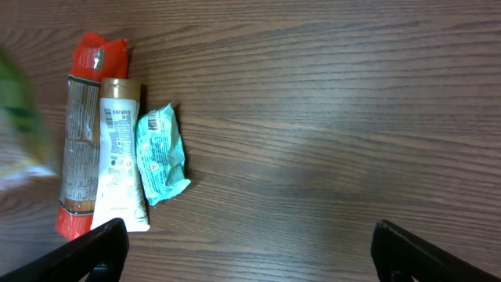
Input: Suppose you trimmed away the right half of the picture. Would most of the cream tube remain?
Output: yes
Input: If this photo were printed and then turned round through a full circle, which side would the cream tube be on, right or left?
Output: left
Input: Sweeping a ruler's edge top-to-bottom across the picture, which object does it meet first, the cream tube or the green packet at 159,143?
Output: the green packet
